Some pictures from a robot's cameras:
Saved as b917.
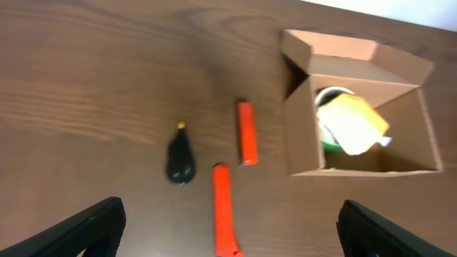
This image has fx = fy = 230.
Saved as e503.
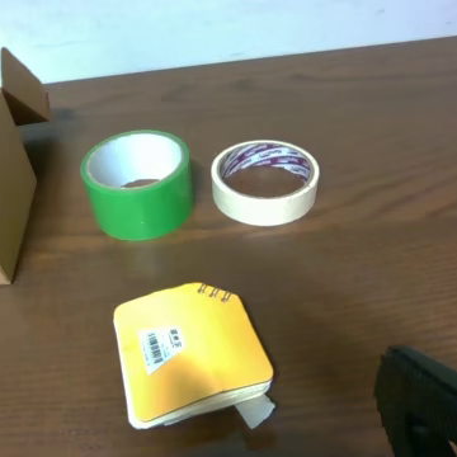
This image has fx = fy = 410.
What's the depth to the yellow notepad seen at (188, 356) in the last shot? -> 23 cm from the camera.
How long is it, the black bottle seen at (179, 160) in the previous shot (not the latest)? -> It's about 10 cm long.
